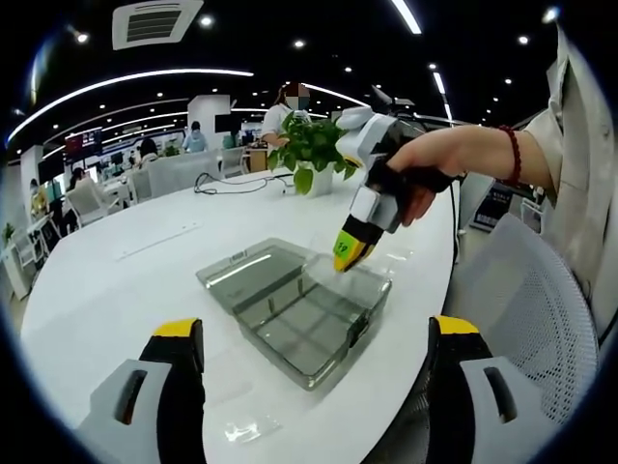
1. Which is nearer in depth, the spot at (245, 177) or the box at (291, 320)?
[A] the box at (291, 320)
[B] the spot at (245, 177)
A
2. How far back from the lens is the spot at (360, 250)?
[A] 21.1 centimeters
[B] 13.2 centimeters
A
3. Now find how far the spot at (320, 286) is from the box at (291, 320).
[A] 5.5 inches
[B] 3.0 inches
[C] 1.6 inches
B
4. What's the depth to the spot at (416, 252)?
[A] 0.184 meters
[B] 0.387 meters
B
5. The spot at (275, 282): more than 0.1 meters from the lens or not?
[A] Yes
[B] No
A
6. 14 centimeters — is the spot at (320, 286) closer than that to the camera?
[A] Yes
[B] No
B
